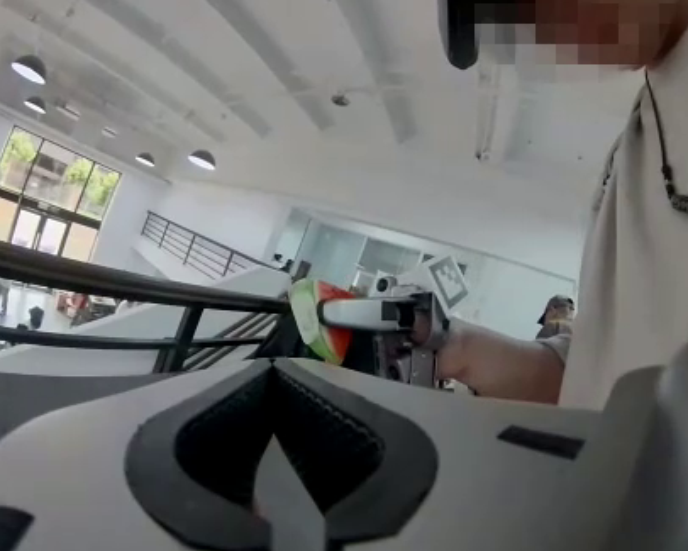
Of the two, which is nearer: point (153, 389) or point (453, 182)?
point (153, 389)

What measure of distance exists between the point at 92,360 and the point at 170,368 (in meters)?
0.382

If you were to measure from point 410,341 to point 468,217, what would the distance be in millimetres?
3291

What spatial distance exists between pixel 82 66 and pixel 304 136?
137.50 inches

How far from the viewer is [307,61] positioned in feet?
6.759

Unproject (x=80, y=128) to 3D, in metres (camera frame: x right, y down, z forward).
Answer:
(-4.233, -2.367, 2.384)

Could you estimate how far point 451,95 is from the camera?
7.128ft

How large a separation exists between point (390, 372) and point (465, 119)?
3019 mm

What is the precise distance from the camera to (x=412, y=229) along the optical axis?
3294mm

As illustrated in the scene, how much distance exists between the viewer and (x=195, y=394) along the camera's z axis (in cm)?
7.5

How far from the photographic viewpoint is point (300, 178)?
3611mm

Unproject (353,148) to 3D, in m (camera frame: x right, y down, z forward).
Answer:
(0.195, -1.785, 3.460)

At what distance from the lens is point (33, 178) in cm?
211.3

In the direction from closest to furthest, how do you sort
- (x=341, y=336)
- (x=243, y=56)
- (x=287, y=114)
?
(x=341, y=336)
(x=243, y=56)
(x=287, y=114)

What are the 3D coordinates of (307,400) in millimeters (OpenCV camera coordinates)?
(-11, 45, 91)

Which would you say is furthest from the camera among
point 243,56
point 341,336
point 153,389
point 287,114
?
point 287,114

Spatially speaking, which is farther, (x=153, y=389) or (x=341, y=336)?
(x=341, y=336)

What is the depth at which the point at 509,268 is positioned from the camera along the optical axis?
3145 millimetres

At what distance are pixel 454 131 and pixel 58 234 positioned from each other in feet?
20.955

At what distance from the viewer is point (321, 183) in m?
3.550

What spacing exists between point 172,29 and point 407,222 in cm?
355.9

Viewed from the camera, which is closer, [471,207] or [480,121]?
[480,121]

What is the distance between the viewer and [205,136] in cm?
342.7
